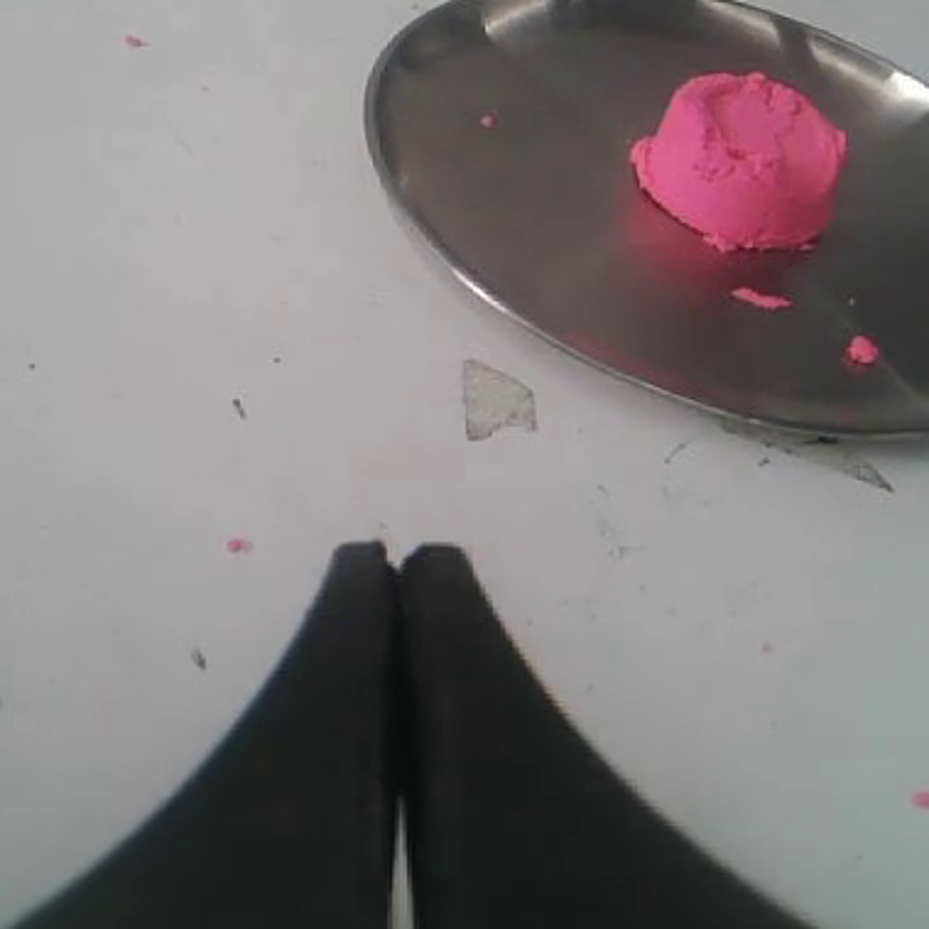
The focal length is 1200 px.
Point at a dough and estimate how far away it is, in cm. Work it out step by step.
Position in the image: (736, 155)
Opposite edges: (669, 102), (826, 224)
Span in pixels = sqrt((826 - 669)**2 + (224 - 102)**2) = 199 px
Actual span ~ 7.0 cm
Depth = focal length * actual span / span in pixels = 1200 * 7.0 / 199 = 42.2 cm
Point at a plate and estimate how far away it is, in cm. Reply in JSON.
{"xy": [459, 182], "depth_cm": 41.3}
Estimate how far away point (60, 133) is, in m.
0.405
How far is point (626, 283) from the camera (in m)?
0.390
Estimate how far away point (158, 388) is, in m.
0.327
